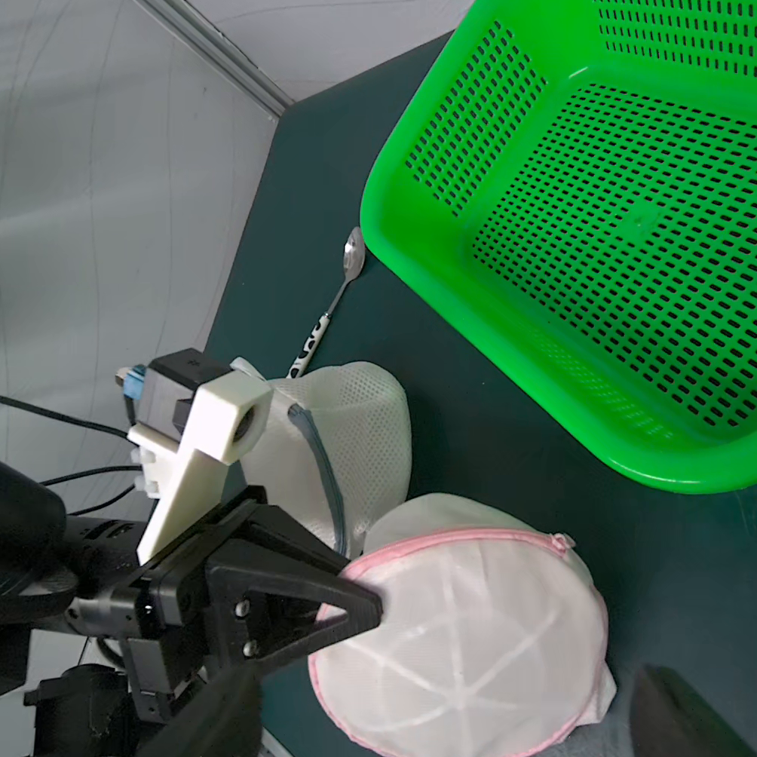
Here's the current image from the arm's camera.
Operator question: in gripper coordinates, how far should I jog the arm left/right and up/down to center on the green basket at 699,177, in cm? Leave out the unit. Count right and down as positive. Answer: 17.8, -6.4
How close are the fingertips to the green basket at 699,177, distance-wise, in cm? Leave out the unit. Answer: 37.5
